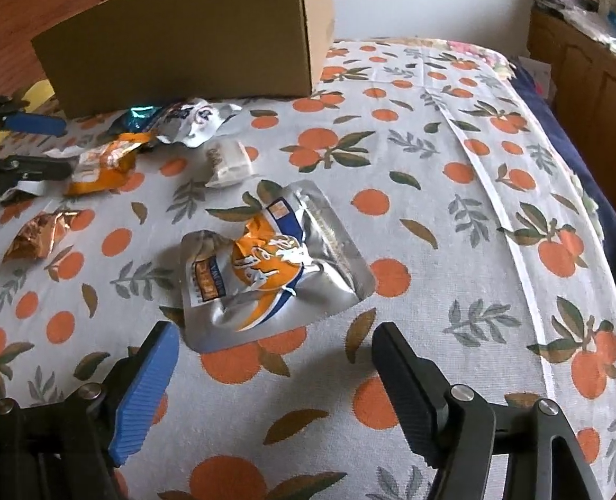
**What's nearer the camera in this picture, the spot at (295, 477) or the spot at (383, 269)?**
The spot at (295, 477) is the nearer one.

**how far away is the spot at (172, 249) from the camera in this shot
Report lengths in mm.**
Depth: 160 mm.

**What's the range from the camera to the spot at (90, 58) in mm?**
Around 228 mm.

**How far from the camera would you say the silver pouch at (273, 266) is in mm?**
137 mm, roughly.

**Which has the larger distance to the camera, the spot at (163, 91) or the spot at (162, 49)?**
The more distant is the spot at (163, 91).

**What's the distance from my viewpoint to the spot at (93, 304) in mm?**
140 mm or so.

